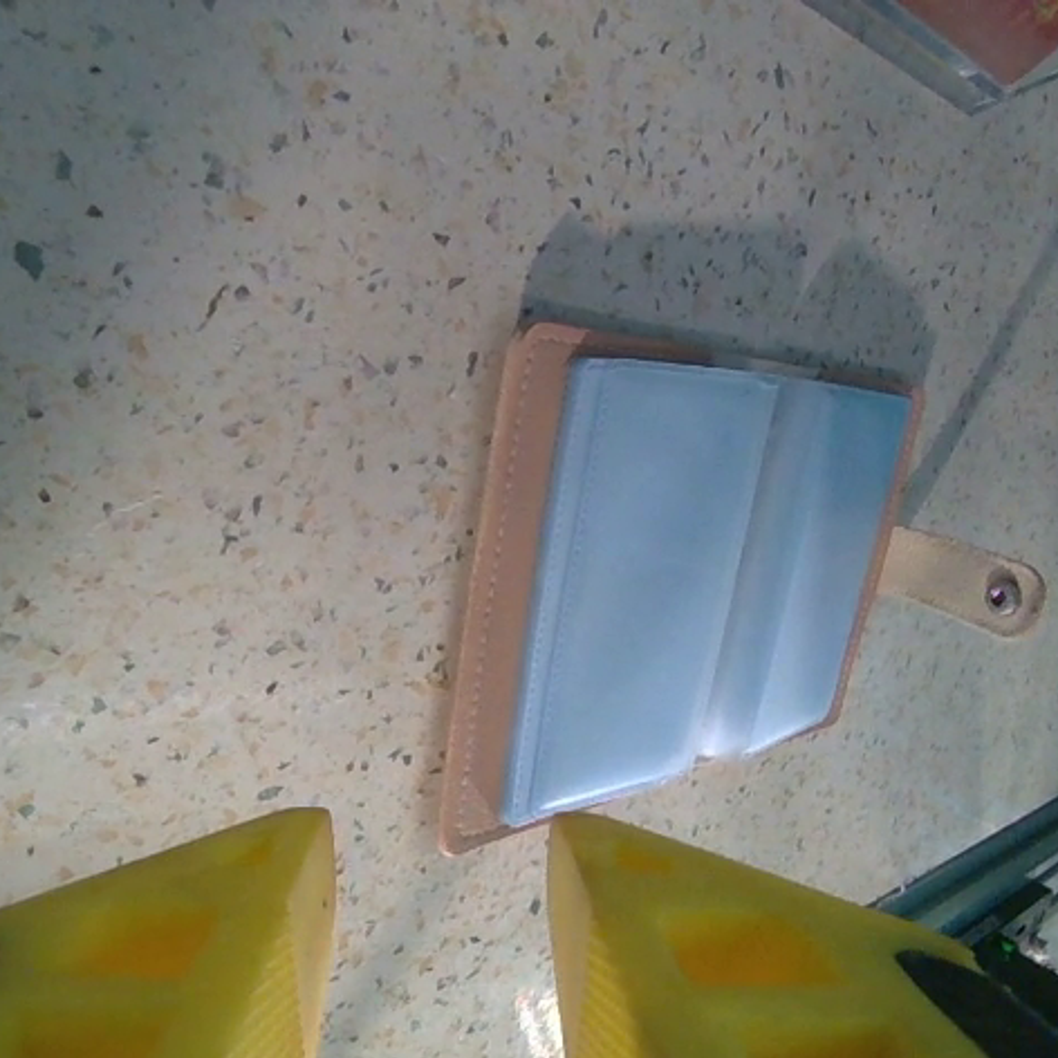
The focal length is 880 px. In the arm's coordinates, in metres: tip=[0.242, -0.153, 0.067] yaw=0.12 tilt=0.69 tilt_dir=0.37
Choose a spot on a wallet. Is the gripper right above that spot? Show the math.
Wallet: at (689, 543)
Where the gripper would land: (208, 663)
Gap right in the picture: about 0.103 m
Gap up in the picture: about 0.002 m
Picture right, in the arm's axes = (cos(yaw), sin(yaw)) = (cos(0.12), sin(0.12)) = (0.993, 0.120)
Picture up, in the arm's axes = (-sin(yaw), cos(yaw)) = (-0.120, 0.993)
Move = gap right * picture right + gap up * picture up = 0.103 * (0.993, 0.120) + 0.002 * (-0.120, 0.993) = (0.102, 0.014) m
Goal = tip + move = (0.242, -0.153) + (0.102, 0.014) = (0.344, -0.139) m
Distance to move = sqrt(0.102^2 + 0.014^2) = 0.103 m
Lined up (within 0.02 m)? 0.103 >= 0.02, so no
